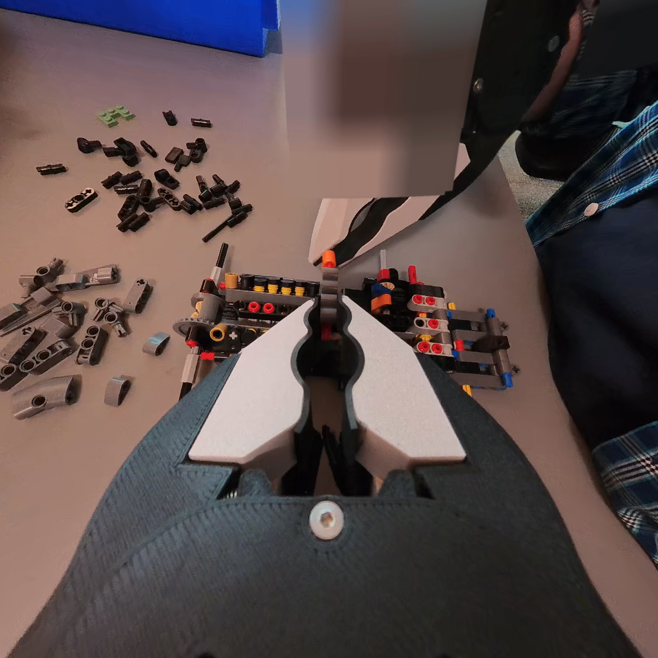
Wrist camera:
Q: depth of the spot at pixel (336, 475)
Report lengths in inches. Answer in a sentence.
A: It's roughly 6.2 in from the lens.
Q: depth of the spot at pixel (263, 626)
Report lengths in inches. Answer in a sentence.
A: It's roughly 1.5 in from the lens.
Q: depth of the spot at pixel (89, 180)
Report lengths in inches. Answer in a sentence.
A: It's roughly 8.3 in from the lens.
